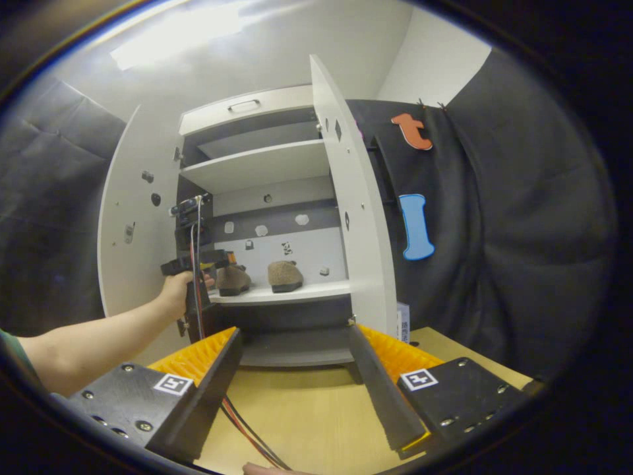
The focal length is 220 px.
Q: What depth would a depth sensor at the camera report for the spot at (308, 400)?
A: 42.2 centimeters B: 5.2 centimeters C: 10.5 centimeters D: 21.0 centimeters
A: A
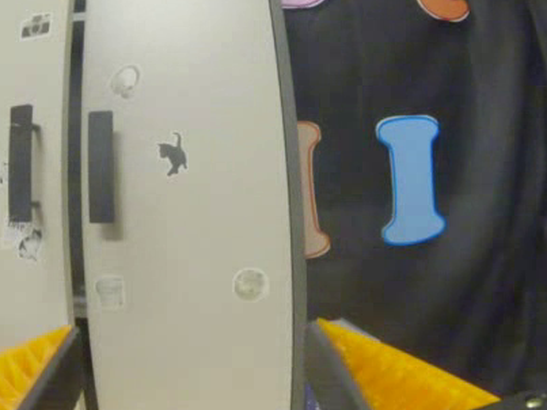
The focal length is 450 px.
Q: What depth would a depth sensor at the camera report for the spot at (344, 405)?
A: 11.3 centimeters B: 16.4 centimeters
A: A
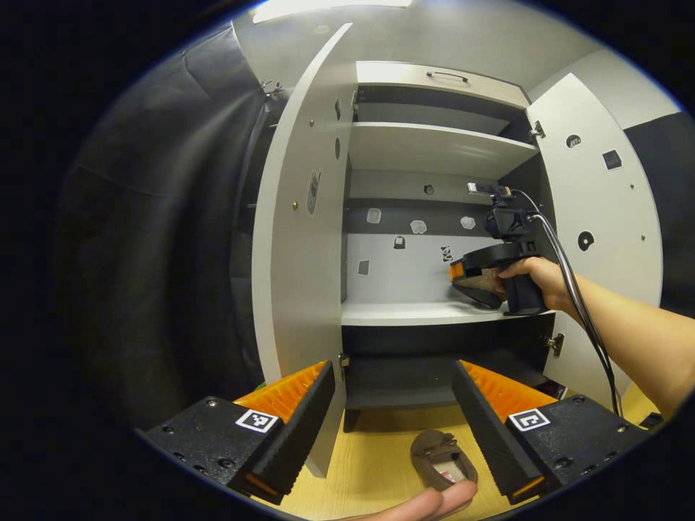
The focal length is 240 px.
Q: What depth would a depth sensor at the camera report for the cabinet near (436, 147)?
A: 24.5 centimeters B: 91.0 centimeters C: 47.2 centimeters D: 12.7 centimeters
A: C
